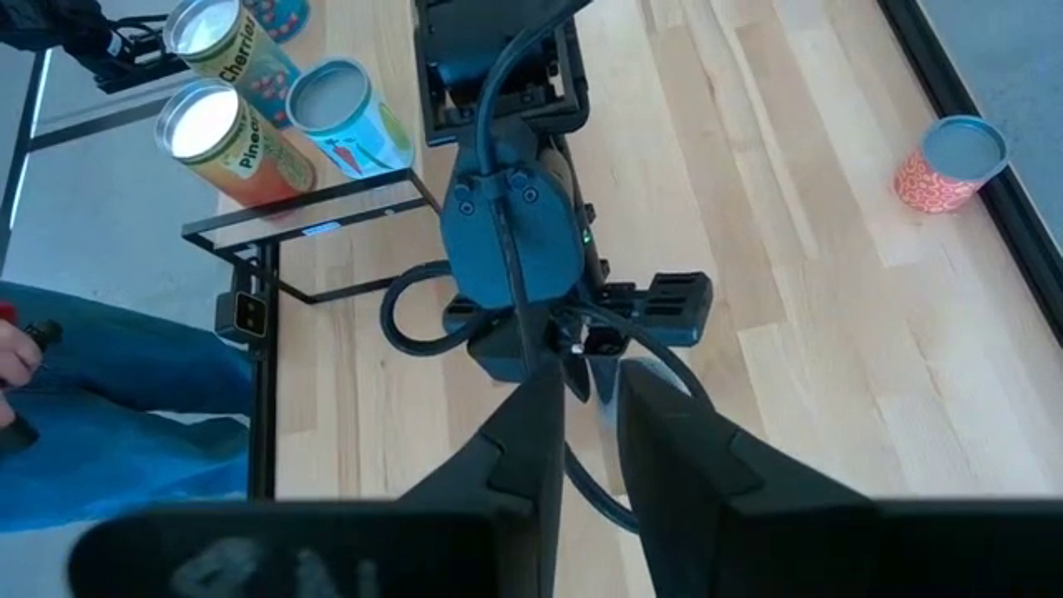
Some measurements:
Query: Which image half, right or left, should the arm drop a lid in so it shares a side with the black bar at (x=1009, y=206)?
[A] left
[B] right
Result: [B] right
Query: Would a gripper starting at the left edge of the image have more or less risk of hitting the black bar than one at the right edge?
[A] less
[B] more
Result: [A] less
